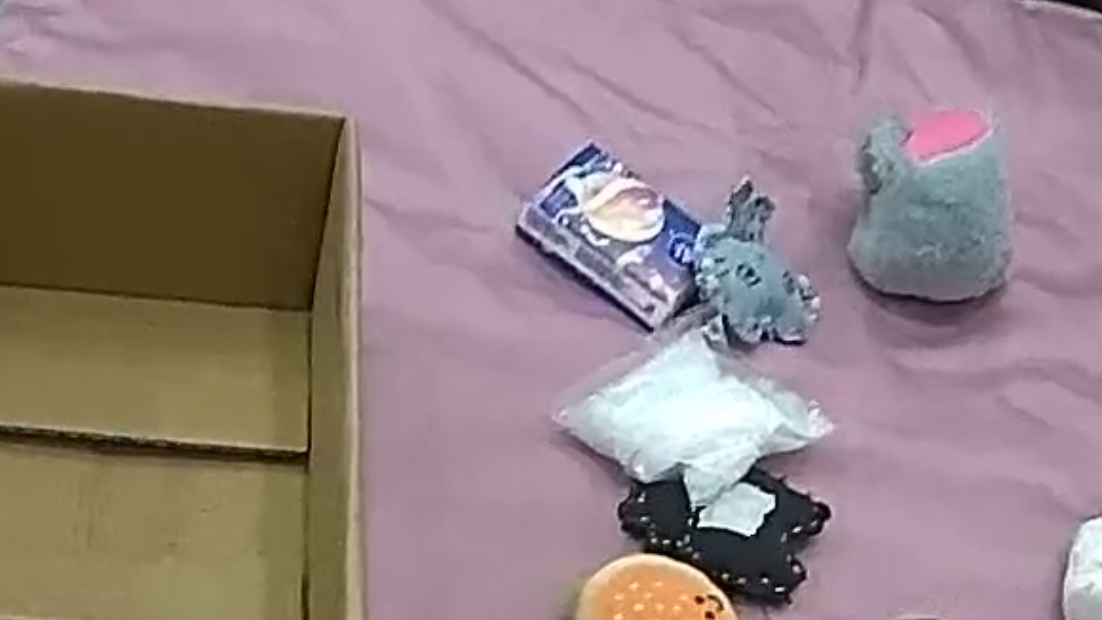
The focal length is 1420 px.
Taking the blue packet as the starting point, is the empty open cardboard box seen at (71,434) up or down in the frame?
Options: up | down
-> down
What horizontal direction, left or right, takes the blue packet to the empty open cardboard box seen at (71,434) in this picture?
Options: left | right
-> left
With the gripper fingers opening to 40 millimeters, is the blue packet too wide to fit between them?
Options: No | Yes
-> Yes
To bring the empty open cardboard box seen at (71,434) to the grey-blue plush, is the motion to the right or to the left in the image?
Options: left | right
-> right
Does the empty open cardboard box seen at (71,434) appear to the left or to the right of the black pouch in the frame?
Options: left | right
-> left
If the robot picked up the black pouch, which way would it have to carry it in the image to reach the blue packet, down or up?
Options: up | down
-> up
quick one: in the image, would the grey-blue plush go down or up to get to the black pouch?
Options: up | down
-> down
